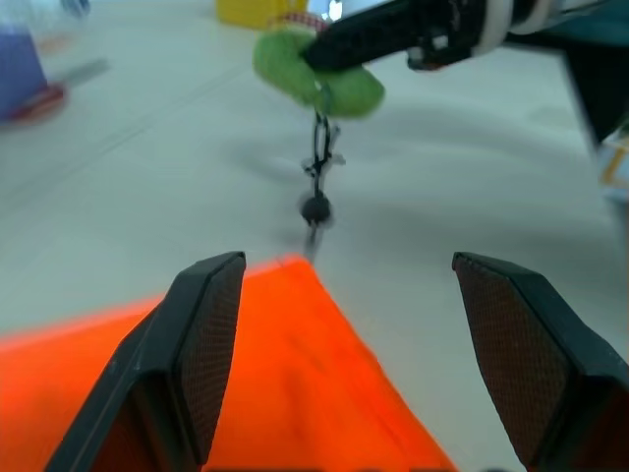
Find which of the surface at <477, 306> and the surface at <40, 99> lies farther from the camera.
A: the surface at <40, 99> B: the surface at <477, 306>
A
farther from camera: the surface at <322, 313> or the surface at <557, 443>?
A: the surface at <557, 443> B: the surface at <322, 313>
B
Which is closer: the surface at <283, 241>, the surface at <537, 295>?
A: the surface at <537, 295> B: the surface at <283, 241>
A
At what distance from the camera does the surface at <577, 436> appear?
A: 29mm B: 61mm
B
